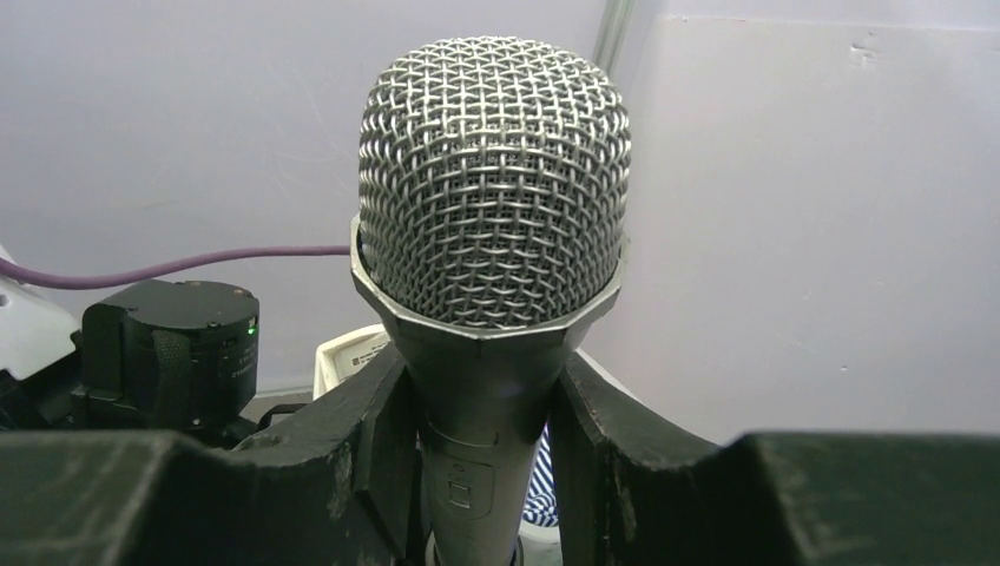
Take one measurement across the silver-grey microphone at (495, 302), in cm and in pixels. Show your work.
Actual size ≈ 4.5 cm
Endpoints: (362, 295), (608, 309)
Size in pixels = √((608 - 362)² + (309 - 295)²) = 246 px
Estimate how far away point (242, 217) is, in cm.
63.5
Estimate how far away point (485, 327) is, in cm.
8.7
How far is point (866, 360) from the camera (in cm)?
54.3
